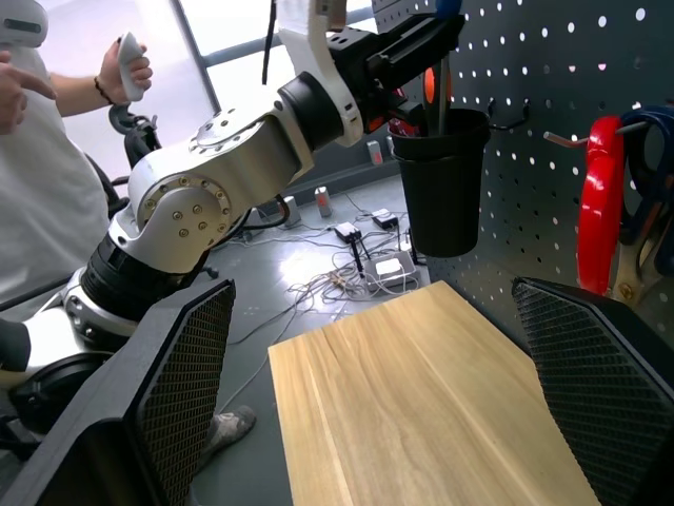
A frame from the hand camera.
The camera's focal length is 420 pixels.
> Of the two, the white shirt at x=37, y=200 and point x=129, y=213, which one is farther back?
white shirt at x=37, y=200
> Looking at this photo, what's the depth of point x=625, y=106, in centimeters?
24.9
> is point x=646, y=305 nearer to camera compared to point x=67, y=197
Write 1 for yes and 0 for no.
1
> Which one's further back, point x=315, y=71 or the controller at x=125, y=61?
controller at x=125, y=61
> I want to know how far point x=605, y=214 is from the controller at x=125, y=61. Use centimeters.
90.8
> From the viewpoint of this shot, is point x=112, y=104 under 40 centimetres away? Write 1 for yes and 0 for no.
0
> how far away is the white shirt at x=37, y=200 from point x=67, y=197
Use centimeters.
5.6
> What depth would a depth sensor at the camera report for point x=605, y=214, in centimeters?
19.8
